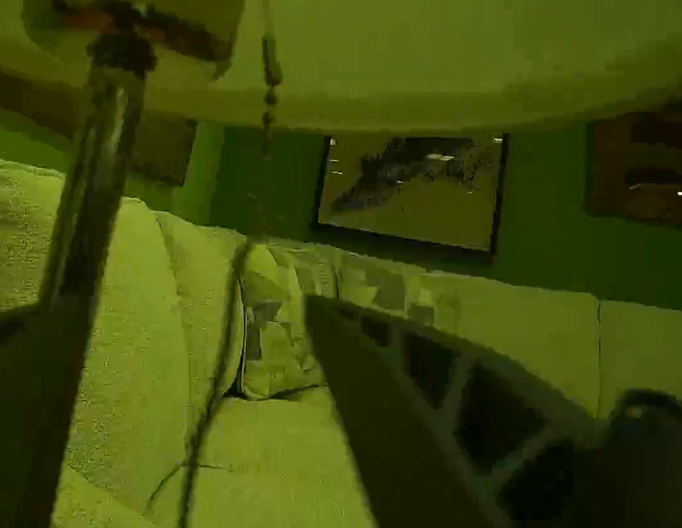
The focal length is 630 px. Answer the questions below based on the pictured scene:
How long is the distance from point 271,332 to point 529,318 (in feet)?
3.692

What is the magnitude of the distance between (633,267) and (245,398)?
1.840m

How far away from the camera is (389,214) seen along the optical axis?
279.5 centimetres

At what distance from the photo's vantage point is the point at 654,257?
2.783m

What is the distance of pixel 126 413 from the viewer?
711 millimetres

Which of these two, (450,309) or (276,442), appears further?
(450,309)

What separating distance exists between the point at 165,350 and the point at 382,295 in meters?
1.409

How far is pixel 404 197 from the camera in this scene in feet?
9.178

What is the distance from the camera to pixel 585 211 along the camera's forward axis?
2.799 m

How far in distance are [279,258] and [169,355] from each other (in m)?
0.898

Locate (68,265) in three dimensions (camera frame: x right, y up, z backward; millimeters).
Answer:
(-55, -2, -122)

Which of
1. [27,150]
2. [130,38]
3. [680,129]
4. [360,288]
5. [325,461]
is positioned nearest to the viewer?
[130,38]

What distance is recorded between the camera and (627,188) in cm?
279.2

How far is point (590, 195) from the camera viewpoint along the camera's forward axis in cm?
279.1

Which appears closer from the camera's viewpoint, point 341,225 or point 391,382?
point 391,382

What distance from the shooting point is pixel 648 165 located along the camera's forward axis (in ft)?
9.155

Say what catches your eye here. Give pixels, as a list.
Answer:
- string [215,404]

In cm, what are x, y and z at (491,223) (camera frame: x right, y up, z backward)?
(63.7, 16.5, -278.5)
